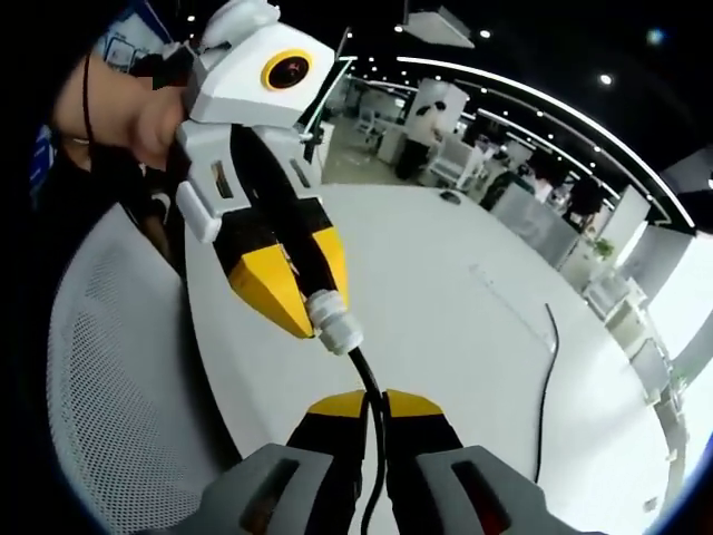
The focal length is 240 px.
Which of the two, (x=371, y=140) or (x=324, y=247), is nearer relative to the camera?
(x=324, y=247)

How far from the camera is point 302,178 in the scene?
0.13 m

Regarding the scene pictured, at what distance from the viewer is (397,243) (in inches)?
20.93

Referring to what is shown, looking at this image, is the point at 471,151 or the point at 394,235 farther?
the point at 471,151

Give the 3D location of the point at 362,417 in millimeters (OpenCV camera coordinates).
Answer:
(-2, 53, 78)

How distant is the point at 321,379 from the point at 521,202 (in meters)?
1.18

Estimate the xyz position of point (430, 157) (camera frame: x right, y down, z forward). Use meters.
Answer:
(0.919, -1.737, 3.014)

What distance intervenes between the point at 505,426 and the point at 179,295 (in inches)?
20.75

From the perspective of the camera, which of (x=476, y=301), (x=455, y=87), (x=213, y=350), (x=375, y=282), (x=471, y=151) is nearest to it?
(x=213, y=350)

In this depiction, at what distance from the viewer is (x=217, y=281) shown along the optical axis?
0.31m

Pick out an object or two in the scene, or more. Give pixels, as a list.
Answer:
- black cable (368, 378)

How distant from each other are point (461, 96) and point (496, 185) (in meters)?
3.23

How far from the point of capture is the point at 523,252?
2.646 ft

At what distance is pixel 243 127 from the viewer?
10.8 centimetres

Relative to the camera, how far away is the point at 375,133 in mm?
4044

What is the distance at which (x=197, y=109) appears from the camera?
0.07 metres

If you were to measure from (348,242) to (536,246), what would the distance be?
95.4cm

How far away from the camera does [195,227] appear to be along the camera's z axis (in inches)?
3.21
